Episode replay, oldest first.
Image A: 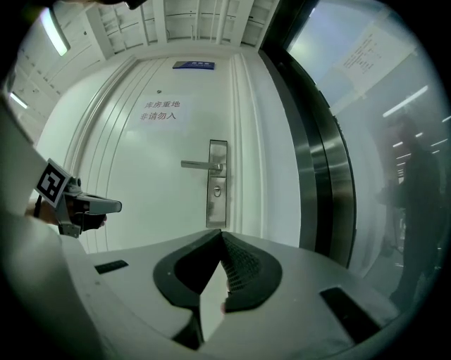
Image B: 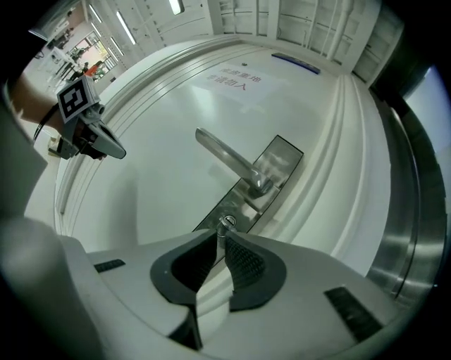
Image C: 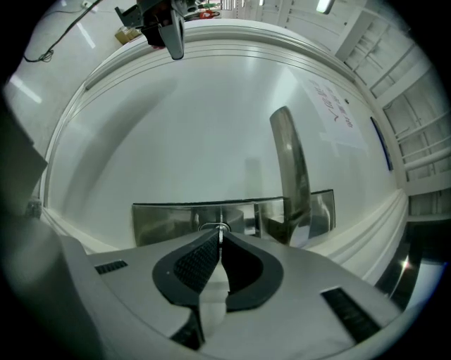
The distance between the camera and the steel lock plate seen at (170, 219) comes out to 126 mm.
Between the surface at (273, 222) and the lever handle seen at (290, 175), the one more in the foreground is the lever handle seen at (290, 175).
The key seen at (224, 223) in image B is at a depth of 167 mm.
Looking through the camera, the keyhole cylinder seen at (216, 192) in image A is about 369 mm away.
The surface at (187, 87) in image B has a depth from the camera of 309 mm.
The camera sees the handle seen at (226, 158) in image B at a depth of 137 mm.
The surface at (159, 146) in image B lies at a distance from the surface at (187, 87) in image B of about 269 mm.
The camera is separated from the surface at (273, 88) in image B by 261 mm.
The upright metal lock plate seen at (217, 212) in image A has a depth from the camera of 357 mm.
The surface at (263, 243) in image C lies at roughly 71 mm from the camera.
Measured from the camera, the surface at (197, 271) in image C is 63 mm away.
